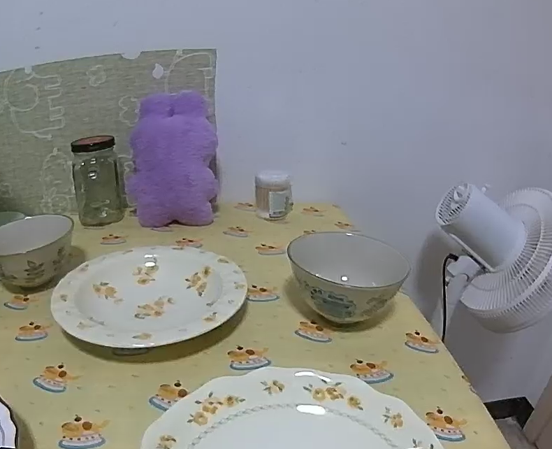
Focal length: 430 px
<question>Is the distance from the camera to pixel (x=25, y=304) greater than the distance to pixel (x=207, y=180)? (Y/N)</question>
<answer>N</answer>
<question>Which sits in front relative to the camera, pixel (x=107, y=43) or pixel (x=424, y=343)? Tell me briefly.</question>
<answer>Measured from the camera, the closer of pixel (x=107, y=43) and pixel (x=424, y=343) is pixel (x=424, y=343).</answer>
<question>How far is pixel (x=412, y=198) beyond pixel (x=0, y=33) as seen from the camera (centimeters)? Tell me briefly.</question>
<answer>The camera's distance to pixel (x=412, y=198) is greater than its distance to pixel (x=0, y=33) by 26.3 centimetres.</answer>
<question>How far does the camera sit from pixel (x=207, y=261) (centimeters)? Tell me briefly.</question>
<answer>The estimated depth of pixel (x=207, y=261) from the camera is 49.3 centimetres.</answer>
